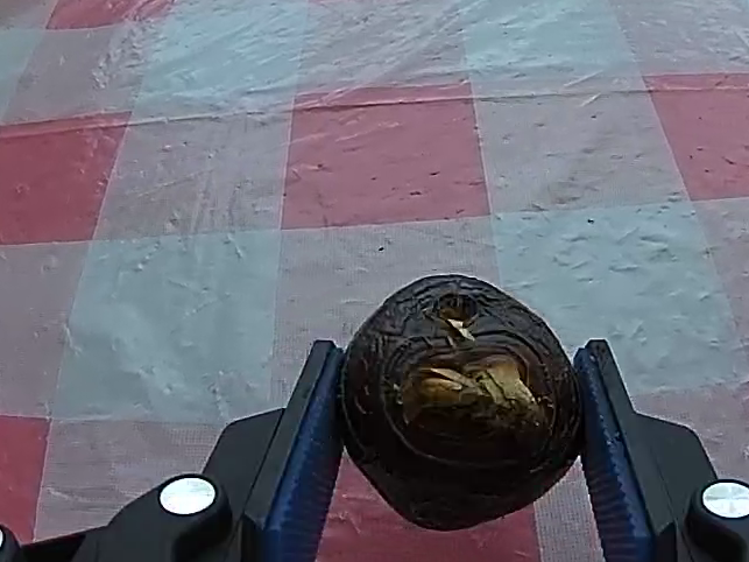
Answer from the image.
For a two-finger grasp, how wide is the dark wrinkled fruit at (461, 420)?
Roughly 4.0 centimeters.
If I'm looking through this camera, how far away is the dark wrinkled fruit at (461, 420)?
Roughly 10.1 centimeters.
